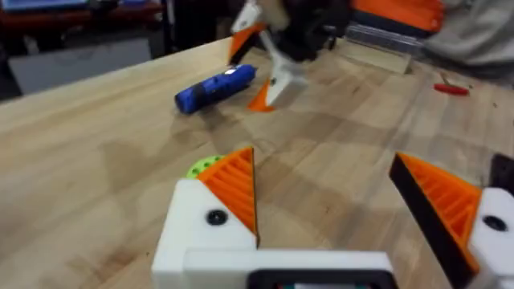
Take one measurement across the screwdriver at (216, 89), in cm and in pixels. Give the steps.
Real size ≈ 4.6 cm
Edges: (211, 77), (222, 100)
Apparent size = √((222 - 211)² + (100 - 77)²) = 25 px
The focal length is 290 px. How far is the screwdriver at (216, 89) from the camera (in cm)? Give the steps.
Depth = focal length · real size / apparent size = 290 · 4.6 / 25 = 53.4 cm
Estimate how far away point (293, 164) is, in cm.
44.2
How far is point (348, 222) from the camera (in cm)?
36.6
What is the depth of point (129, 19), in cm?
146.9
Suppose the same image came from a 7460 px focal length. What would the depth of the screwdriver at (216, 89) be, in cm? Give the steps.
Depth = focal length · real size / apparent size = 7460 · 4.6 / 25 = 1372.6 cm
